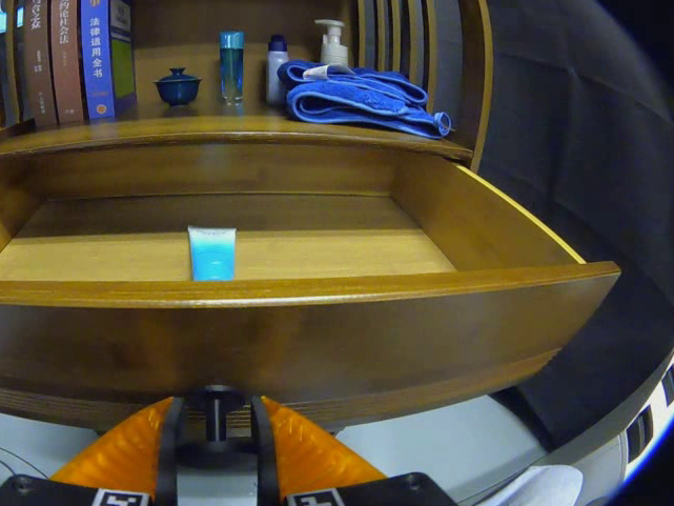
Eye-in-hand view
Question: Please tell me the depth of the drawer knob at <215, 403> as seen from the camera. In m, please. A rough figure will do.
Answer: 0.12 m

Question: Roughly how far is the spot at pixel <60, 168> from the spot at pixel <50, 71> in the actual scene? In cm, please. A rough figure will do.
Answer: 17 cm

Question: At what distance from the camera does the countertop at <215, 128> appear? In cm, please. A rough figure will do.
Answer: 27 cm

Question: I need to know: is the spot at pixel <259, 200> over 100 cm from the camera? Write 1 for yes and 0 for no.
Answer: 0

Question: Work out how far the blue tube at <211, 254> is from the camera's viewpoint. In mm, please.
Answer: 281 mm

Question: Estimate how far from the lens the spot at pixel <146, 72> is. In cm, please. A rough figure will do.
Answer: 47 cm

